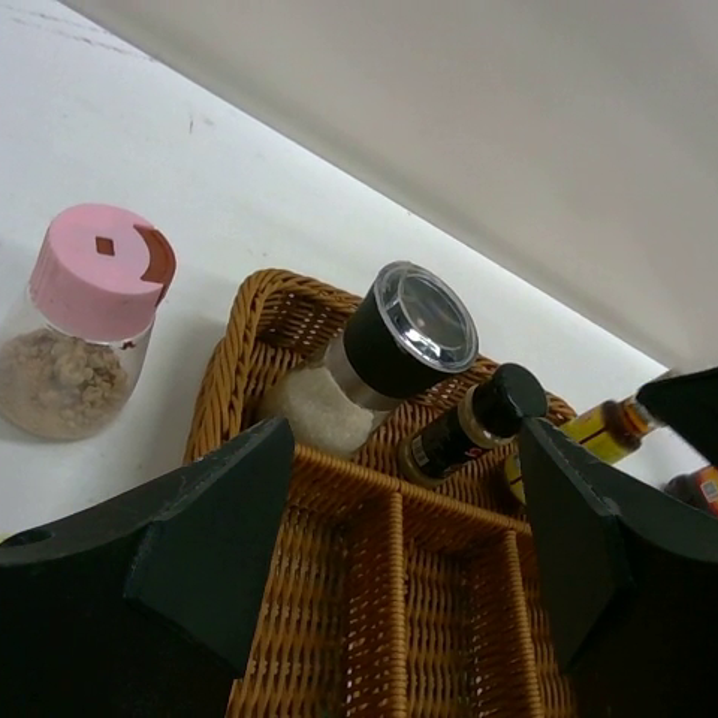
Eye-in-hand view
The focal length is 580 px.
<question>Does the extended centerline of the gripper come within 4 cm of the grey-lidded jar at [410, 337]? Yes or no?</question>
<answer>no</answer>
<question>What lateral offset separates the pink-capped jar at [68, 355] from the gripper's fingertips?</question>
<answer>14.1 cm left</answer>
<question>How far is the grey-lidded jar at [410, 337] beyond where the jaws currently end, along the gripper axis?</question>
<answer>roughly 9.4 cm</answer>
